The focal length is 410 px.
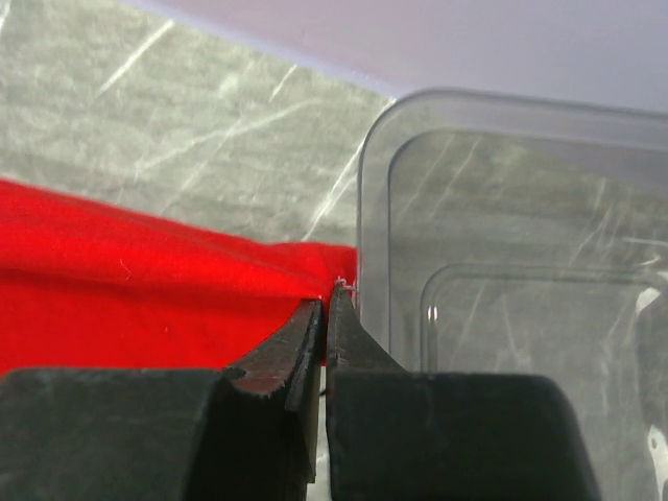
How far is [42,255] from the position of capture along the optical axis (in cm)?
17.4

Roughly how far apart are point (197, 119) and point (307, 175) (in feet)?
0.243

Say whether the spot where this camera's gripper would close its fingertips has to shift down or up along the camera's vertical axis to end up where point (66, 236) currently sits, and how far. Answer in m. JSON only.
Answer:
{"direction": "up", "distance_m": 0.024}

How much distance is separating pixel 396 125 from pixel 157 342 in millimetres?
145

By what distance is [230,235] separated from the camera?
23.0 centimetres

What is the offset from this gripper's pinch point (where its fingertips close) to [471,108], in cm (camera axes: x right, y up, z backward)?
(6.2, 7.9, -2.9)

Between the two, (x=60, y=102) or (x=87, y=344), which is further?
(x=60, y=102)

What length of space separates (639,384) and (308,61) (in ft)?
0.990

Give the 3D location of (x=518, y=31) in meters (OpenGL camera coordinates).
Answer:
(0.114, 0.140, -0.263)

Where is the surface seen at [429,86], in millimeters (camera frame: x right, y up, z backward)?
(57, 106, -268)

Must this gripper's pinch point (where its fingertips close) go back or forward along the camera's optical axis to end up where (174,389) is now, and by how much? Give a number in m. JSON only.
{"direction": "back", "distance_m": 0.116}

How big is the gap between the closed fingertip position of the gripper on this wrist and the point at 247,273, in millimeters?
50

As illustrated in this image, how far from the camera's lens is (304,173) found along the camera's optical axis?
25.2 centimetres

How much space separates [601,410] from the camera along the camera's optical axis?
0.256 metres

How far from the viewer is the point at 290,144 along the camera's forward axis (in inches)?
10.01

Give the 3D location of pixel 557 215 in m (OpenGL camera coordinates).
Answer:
(0.147, 0.022, -0.278)

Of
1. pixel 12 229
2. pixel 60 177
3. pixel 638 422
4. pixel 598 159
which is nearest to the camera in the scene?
pixel 12 229

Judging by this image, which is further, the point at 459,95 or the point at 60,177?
the point at 60,177

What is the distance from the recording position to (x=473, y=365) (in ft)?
0.812

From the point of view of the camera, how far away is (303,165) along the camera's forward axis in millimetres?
253

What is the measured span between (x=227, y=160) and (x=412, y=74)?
13.1 cm

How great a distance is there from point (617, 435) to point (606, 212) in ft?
0.482

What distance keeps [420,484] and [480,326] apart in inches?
9.47

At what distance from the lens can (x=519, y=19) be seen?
0.263m

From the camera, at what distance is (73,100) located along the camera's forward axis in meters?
0.236

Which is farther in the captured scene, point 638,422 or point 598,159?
point 598,159

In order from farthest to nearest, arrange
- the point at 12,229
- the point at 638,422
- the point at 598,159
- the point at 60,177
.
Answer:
the point at 598,159
the point at 638,422
the point at 60,177
the point at 12,229
